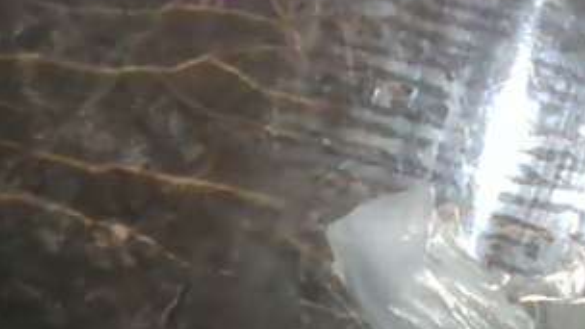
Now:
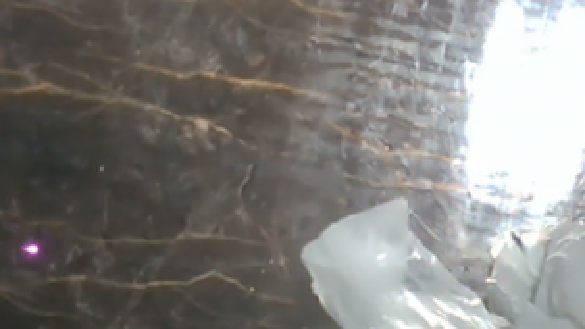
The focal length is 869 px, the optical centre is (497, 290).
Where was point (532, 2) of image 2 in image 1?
[550, 97]
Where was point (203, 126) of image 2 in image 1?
[120, 233]
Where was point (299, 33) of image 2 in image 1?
[250, 122]
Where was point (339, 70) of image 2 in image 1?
[301, 170]
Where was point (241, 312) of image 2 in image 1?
out of view
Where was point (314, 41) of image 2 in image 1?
[270, 132]
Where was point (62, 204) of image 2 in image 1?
out of view
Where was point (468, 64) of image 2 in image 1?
[466, 170]
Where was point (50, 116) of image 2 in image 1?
out of view
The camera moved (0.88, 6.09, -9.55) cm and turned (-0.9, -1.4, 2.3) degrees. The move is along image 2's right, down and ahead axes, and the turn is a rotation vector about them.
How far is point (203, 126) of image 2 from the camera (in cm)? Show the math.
In image 1: (120, 233)
Lens distortion: small
With the camera's turn undone = (120, 233) rotated by (0.9, 1.4, -2.3) degrees = (142, 235)
Parallax in y = 235 − 126 = 109 px
Pixels from centre = 235 − 290 = -55 px
Depth = (focal length × move down − pixels from centre × move ahead) / parallax = (869 × 6.09 − (-55) × (-9.55)) / 109 = (5292.21 − 525.25) / 109 = 4766.96 / 109 = 43.7 cm
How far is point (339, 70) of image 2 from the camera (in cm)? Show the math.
In image 1: (301, 170)
Lens distortion: small
With the camera's turn undone = (301, 170) rotated by (0.9, 1.4, -2.3) degrees = (318, 164)
Parallax in y = 164 − 70 = 94 px
Pixels from centre = 164 − 290 = -126 px
Depth = (focal length × move down − pixels from centre × move ahead) / parallax = (869 × 6.09 − (-126) × (-9.55)) / 94 = (5292.21 − 1203.3) / 94 = 4088.91 / 94 = 43.5 cm
